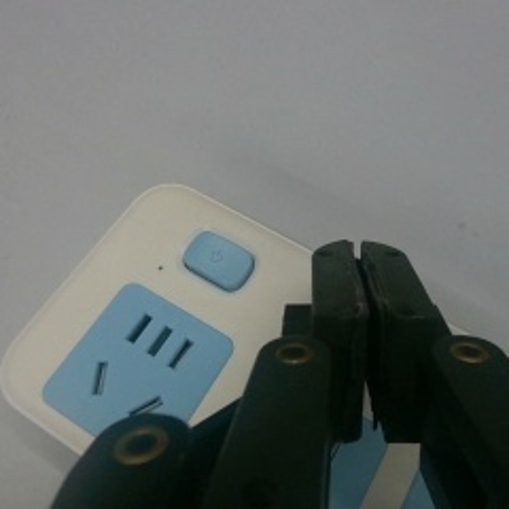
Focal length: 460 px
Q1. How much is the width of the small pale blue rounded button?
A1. 12 mm.

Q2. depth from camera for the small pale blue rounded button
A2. 120 mm.

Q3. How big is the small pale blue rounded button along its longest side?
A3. 19 mm.

